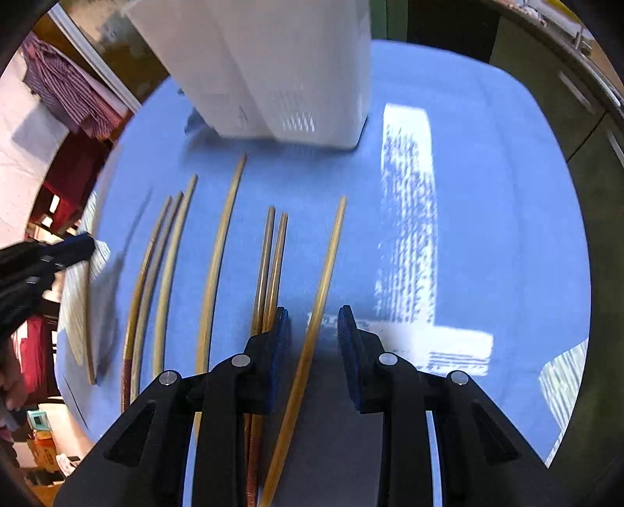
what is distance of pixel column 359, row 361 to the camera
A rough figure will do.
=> About 3 inches from the camera.
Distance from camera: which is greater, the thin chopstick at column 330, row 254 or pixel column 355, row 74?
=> The thin chopstick at column 330, row 254, by depth.
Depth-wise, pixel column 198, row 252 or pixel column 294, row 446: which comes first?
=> The nearer one is pixel column 294, row 446.
